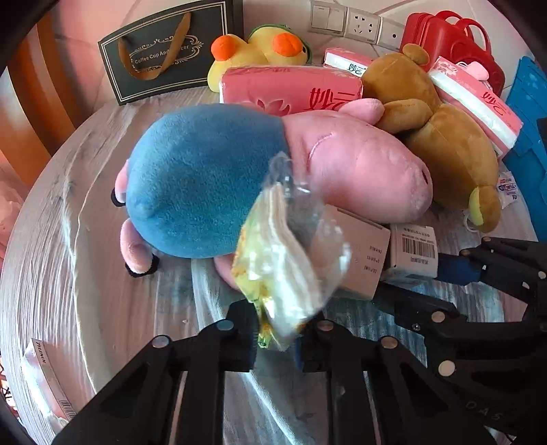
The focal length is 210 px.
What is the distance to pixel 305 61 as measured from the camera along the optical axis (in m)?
0.250

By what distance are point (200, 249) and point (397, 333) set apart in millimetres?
143

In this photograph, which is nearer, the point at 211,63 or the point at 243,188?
the point at 243,188

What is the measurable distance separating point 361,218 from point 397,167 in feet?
0.102

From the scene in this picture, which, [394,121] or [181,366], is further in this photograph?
[394,121]

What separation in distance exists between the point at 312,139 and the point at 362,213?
0.043m

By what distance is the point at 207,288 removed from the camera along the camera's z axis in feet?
0.440

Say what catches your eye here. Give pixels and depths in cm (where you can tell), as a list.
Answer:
- barcode box (415,250): 8.8 cm
- blue shirt (239,171): 8.7 cm
- red case (451,41)
- small box (44,377)

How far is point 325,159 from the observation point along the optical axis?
0.092 m

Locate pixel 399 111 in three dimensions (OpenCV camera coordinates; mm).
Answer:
(101, -95, 123)

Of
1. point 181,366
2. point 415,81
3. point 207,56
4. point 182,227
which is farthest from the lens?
point 207,56

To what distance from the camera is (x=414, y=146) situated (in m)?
0.142

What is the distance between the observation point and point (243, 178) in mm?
87

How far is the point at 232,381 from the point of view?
10.6cm

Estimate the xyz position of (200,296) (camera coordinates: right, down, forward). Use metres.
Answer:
(-0.049, 0.044, 0.132)

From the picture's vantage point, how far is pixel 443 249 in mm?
150

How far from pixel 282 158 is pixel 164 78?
1.210 ft

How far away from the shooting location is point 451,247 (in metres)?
0.151
